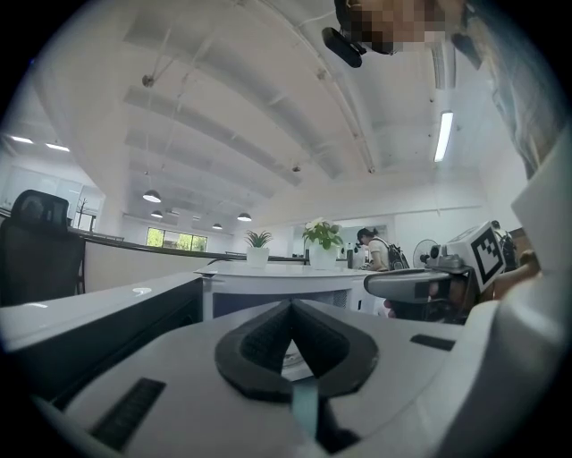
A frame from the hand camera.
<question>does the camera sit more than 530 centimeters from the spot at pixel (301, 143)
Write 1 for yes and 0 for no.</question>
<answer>0</answer>
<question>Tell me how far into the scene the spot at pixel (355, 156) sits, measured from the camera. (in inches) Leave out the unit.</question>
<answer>113.7</answer>
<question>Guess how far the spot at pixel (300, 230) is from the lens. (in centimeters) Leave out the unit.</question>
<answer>467.6</answer>
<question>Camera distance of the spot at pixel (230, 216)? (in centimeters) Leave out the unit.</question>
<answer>566.6</answer>
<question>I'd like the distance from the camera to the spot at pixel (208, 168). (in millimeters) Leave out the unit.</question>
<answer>3431</answer>
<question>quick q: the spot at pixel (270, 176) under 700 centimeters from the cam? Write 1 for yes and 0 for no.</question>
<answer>1</answer>
